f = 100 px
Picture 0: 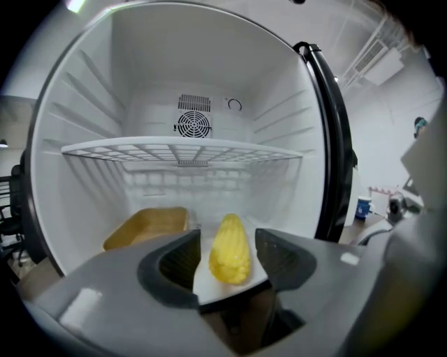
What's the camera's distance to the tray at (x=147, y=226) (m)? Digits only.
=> 0.200
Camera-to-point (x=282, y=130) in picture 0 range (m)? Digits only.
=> 0.212
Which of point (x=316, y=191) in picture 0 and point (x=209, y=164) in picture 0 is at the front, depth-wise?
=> point (x=316, y=191) in picture 0
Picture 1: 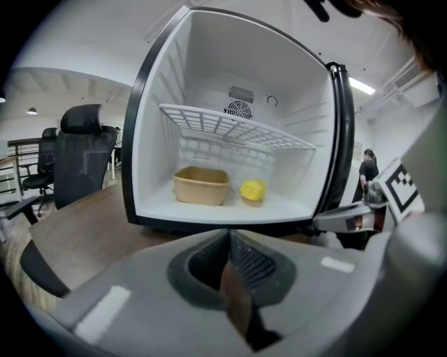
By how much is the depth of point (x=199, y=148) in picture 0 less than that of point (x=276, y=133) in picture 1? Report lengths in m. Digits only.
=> 0.085
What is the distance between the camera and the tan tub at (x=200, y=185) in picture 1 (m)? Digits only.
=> 0.178
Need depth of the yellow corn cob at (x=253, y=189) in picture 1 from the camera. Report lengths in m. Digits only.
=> 0.221
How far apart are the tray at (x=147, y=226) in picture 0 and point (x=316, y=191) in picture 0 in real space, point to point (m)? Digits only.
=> 0.356
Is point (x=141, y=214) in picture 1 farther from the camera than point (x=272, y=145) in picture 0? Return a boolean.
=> False
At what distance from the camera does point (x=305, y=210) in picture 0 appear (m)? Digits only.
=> 0.168
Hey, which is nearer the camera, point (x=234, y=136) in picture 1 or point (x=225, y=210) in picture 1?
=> point (x=225, y=210) in picture 1
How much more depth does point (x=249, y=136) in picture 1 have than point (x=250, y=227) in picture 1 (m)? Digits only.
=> 0.090
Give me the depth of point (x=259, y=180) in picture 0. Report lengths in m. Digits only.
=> 0.290
